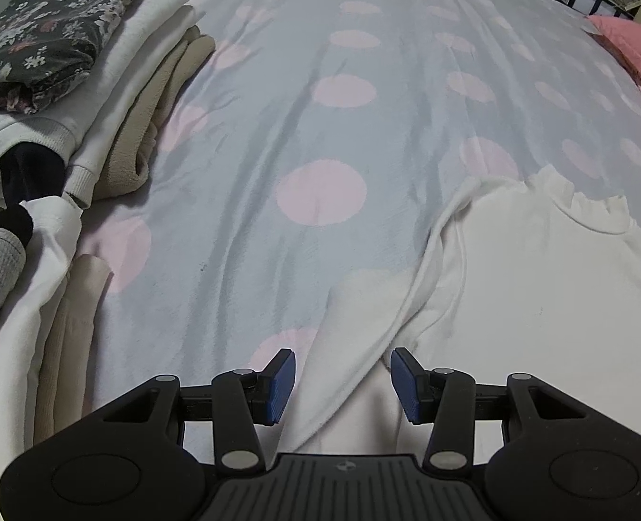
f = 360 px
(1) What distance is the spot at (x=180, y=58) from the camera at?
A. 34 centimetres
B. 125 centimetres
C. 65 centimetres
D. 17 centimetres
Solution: A
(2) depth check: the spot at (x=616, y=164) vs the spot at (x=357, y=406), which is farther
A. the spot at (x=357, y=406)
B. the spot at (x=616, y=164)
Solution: B
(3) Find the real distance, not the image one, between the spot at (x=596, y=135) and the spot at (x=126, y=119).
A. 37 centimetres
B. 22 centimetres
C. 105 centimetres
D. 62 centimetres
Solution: D
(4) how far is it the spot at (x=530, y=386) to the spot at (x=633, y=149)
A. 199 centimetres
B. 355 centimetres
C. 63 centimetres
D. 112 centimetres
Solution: C
